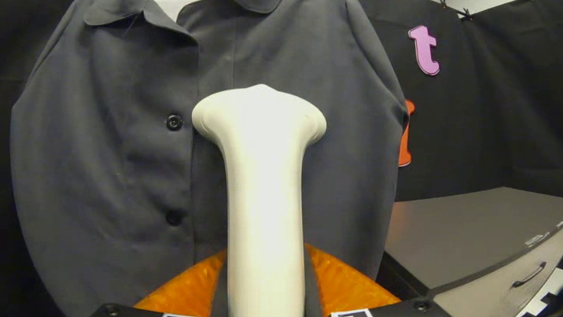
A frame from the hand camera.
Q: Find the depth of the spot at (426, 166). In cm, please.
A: Roughly 108.0 cm
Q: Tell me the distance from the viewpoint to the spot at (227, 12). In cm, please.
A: Roughly 22.4 cm
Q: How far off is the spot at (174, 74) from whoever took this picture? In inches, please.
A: Roughly 8.4 in
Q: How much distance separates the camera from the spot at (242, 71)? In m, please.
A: Roughly 0.223 m
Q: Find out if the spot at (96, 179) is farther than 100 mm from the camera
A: Yes
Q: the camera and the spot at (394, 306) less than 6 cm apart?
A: No
